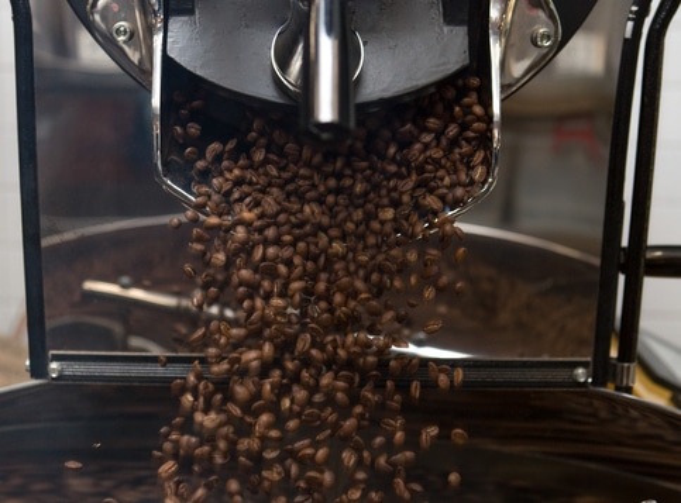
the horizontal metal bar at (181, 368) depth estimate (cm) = 70
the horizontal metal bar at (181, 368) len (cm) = 33
